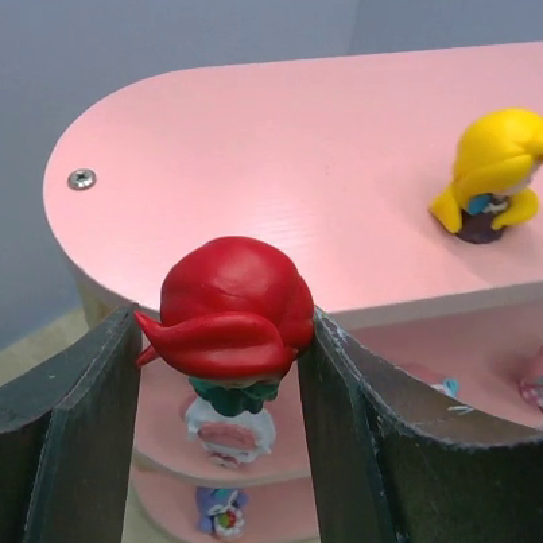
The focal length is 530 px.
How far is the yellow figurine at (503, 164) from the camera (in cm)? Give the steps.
Real size ≈ 5.6 cm
Edge pixels: (461, 239), (534, 113)
Apparent size = √((534 − 461)² + (239 − 113)²) = 146 px
Depth = focal length × real size ÷ apparent size = 530 × 5.6 ÷ 146 = 20.3 cm
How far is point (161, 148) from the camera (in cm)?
26.3
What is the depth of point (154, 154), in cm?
26.0
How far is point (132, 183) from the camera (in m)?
0.246
